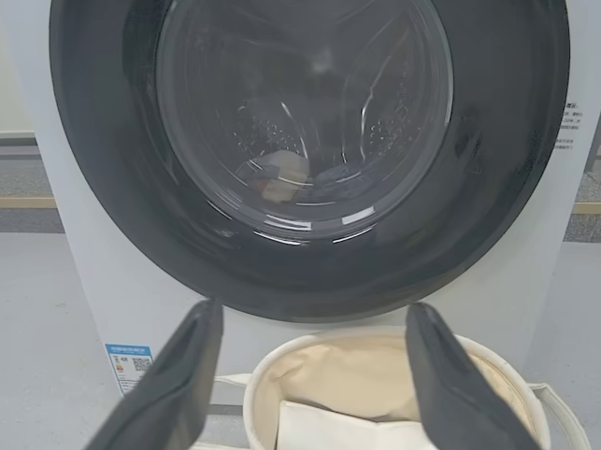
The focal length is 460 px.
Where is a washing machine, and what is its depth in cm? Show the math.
Position in the image: (317, 101)
Edges: (45, 165), (584, 165)
Span in the image = 584 - 45 = 539 px
Real span ≈ 58.5 cm
Depth = focal length · real span / span in the image = 460 · 58.5 / 539 = 49.9 cm
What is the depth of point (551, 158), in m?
0.466
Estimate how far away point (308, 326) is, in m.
0.601
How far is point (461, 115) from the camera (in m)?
0.439
